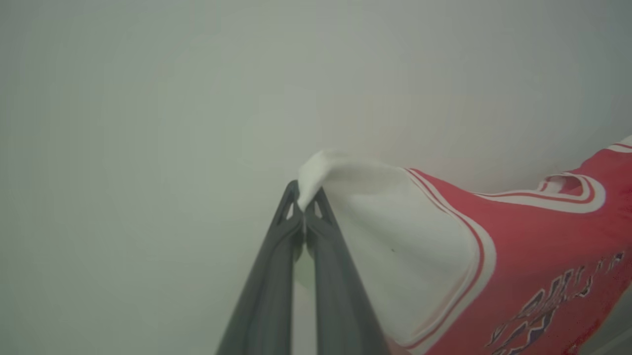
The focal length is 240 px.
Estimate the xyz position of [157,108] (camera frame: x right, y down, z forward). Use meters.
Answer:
(-0.153, -0.058, 0.232)

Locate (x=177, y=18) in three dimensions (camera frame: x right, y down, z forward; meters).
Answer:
(-0.132, -0.142, 0.225)

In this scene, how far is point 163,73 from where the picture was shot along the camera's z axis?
0.230 meters

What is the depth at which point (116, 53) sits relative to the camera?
219 millimetres

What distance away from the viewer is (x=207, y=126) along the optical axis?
0.243 m

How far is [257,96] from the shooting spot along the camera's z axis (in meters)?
0.248

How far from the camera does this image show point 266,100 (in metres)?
0.250

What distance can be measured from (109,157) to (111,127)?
2.9 cm

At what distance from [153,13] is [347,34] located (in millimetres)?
190

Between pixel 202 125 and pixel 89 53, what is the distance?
0.394 ft

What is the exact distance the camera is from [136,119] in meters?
0.229

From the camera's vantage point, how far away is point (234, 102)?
0.245m

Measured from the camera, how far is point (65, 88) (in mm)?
214

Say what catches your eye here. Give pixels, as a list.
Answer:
- garment [533,256]
